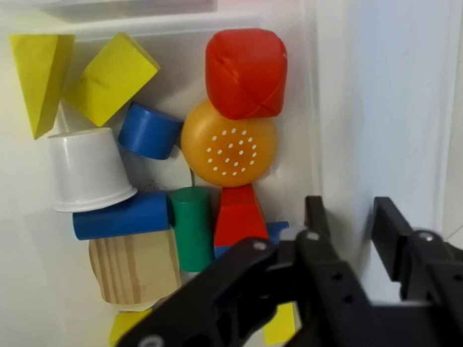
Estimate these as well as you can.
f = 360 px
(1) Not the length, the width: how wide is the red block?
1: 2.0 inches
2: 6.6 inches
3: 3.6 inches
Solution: 1: 2.0 inches
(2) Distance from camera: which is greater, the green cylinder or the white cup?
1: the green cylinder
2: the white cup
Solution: 1: the green cylinder
